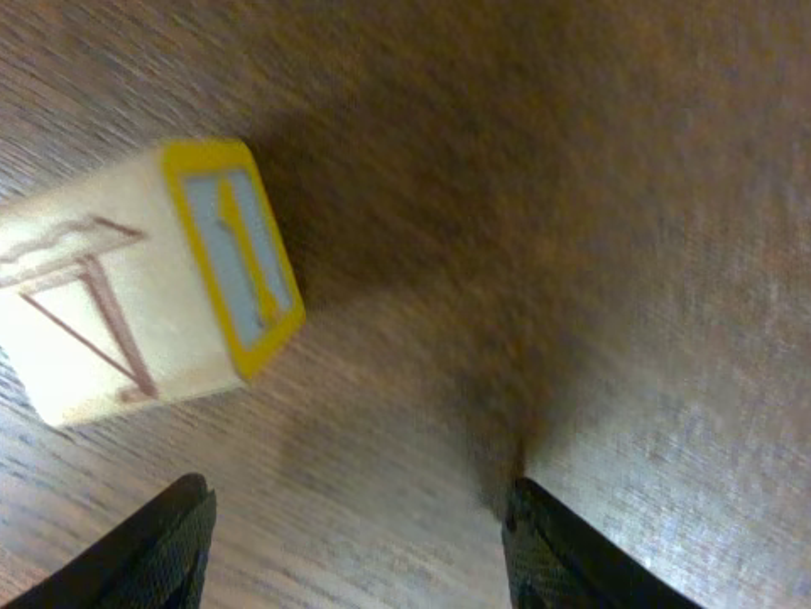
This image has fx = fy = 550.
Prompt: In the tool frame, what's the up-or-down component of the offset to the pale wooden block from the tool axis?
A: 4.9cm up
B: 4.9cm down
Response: A

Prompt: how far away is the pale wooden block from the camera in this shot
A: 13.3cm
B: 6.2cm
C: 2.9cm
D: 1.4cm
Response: B

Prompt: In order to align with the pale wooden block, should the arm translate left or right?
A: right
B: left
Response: B

